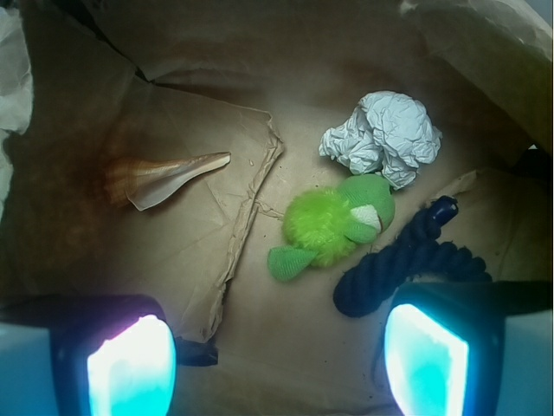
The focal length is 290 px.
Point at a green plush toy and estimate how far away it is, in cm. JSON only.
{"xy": [327, 220], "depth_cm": 15.6}
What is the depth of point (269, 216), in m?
0.20
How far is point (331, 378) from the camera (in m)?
0.19
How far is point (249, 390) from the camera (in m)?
0.19
